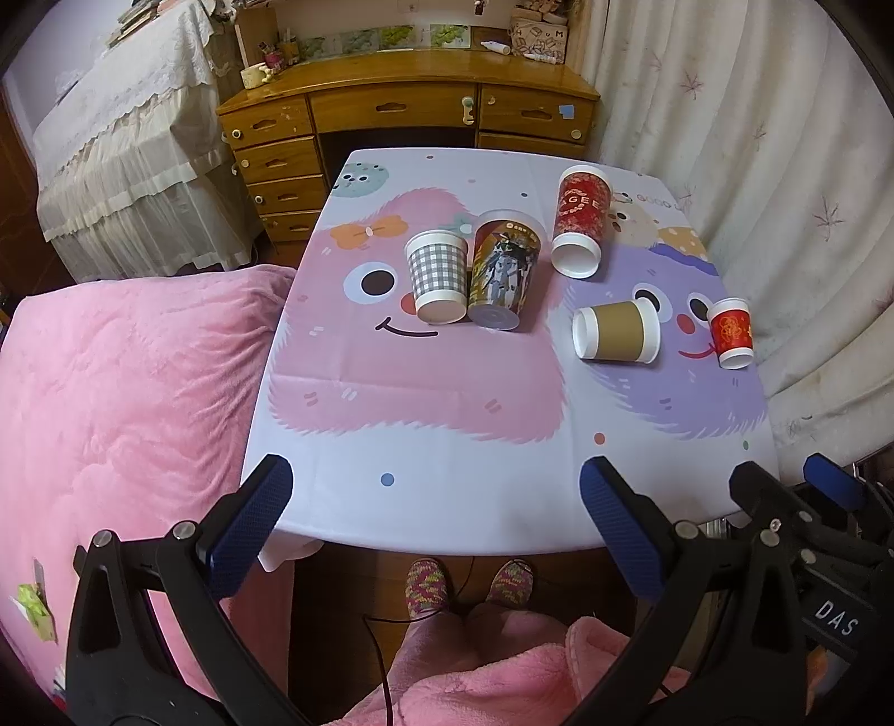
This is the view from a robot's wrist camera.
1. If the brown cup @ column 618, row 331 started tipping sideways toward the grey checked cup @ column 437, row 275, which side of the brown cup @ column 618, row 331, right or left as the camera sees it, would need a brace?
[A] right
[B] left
[B] left
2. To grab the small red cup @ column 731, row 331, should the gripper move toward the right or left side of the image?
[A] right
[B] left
[A] right
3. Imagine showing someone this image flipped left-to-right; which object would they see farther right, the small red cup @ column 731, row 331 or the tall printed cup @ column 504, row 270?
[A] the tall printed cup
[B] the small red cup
[A] the tall printed cup
